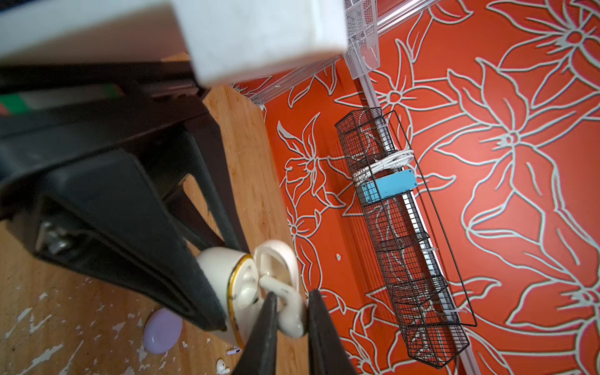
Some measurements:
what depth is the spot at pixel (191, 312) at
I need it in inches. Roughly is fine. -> The spot at pixel (191, 312) sits about 4in away.
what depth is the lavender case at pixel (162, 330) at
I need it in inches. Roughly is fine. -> The lavender case at pixel (162, 330) sits about 11in away.
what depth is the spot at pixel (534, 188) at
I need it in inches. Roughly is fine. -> The spot at pixel (534, 188) sits about 20in away.
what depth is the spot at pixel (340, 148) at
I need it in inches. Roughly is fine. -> The spot at pixel (340, 148) sits about 29in away.
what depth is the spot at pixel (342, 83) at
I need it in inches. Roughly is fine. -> The spot at pixel (342, 83) sits about 29in away.
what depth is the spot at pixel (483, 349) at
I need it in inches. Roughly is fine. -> The spot at pixel (483, 349) sits about 21in away.
